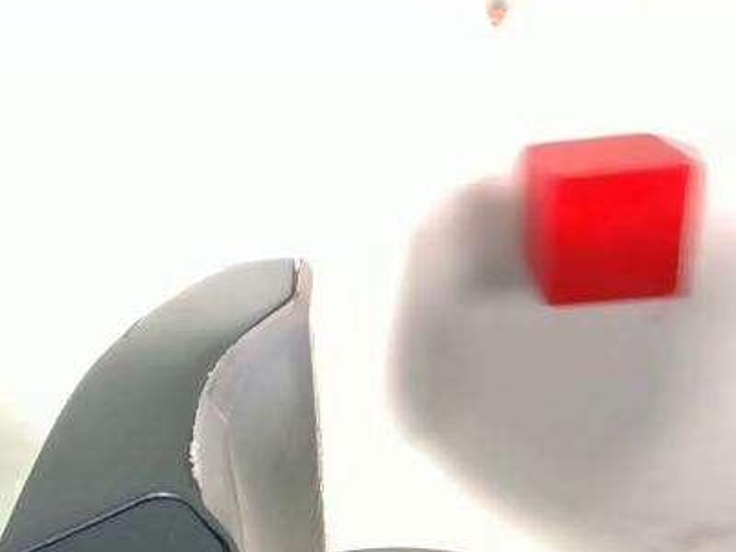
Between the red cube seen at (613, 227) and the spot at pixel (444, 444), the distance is 11.7 cm.
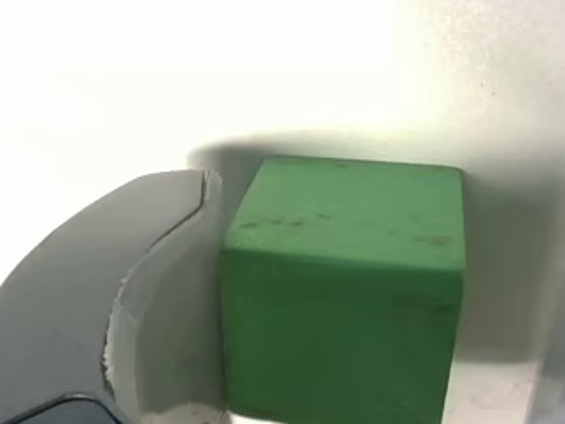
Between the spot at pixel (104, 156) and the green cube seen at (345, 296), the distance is 7.3 cm.
